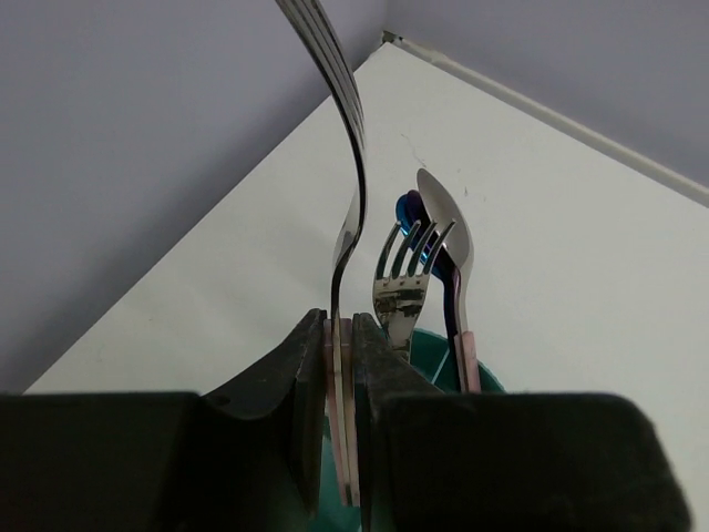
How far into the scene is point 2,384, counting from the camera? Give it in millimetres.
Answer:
Roughly 337 millimetres from the viewpoint.
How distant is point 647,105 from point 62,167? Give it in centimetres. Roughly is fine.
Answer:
Approximately 53 centimetres.
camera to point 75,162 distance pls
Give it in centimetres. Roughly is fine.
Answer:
That's 29 centimetres.
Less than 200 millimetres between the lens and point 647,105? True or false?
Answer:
false
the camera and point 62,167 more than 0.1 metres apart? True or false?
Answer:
true
